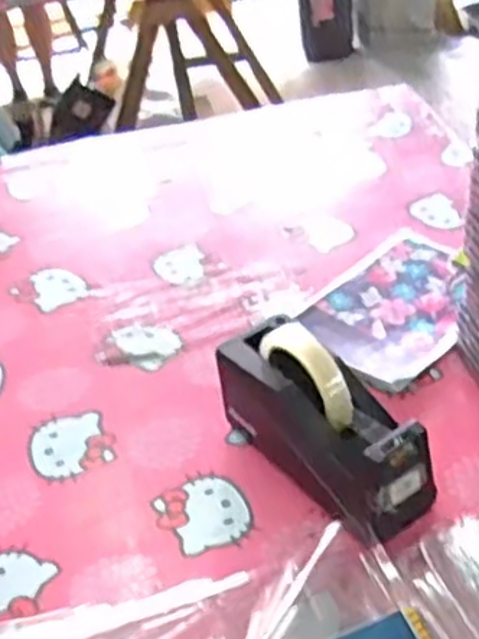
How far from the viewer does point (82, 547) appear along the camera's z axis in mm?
677

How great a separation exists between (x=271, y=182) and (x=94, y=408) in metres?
0.450

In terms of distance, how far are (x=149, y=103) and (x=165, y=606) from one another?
2.188 meters

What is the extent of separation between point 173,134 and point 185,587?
0.795 metres

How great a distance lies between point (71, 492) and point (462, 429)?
0.351m

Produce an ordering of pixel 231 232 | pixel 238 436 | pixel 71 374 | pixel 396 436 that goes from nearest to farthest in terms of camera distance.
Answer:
pixel 396 436 < pixel 238 436 < pixel 71 374 < pixel 231 232

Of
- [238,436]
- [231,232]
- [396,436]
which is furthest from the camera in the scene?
[231,232]

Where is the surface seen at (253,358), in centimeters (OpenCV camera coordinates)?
(1.2, 3.3, 69.9)

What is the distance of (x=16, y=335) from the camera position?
0.904 meters

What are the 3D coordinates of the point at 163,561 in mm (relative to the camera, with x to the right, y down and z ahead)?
(-61, 194, 654)

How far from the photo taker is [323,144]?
117.7 centimetres

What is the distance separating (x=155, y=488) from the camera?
2.345ft

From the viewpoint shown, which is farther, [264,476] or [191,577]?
[264,476]

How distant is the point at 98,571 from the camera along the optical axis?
0.654 meters

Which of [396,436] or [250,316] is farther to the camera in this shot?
[250,316]

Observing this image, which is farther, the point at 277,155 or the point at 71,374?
the point at 277,155

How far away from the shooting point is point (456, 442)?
28.31 inches

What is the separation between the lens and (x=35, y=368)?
857mm

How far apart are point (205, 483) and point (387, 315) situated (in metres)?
0.281

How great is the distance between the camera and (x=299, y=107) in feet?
4.152

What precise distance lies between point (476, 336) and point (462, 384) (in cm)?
4.9

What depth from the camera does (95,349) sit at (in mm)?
868

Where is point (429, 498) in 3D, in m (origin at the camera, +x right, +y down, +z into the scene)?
(0.156, 0.147, 0.661)
